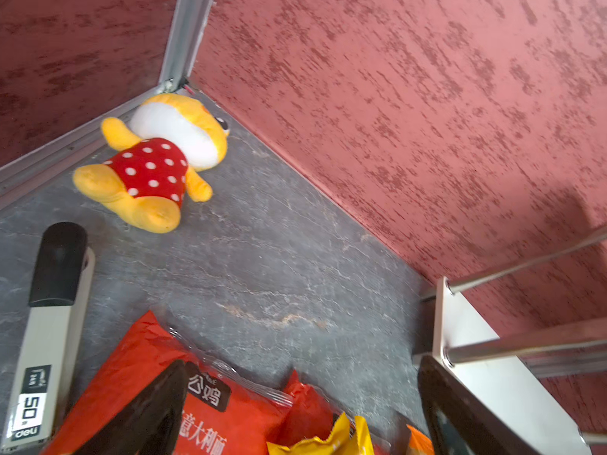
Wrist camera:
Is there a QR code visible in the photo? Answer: Yes, there is a QR code visible.
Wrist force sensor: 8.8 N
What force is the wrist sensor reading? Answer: 8.8 N
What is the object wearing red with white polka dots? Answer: It is a yellow and white plush toy.
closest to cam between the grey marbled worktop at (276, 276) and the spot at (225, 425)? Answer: Closer: the spot at (225, 425)
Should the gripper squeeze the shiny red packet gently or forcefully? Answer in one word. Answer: Gently
